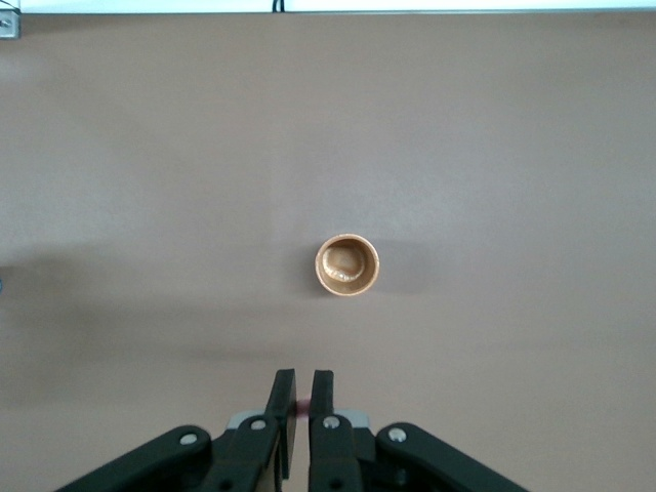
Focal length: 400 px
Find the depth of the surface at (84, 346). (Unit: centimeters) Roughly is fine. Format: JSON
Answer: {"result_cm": 64}
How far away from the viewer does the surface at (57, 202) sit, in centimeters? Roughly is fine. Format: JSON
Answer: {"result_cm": 64}
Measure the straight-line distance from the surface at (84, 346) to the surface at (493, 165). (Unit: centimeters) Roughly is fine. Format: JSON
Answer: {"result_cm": 72}
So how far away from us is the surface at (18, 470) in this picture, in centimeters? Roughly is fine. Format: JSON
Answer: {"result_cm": 64}
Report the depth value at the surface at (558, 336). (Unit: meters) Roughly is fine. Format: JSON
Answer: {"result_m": 0.64}
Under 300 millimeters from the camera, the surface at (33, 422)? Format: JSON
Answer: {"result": false}
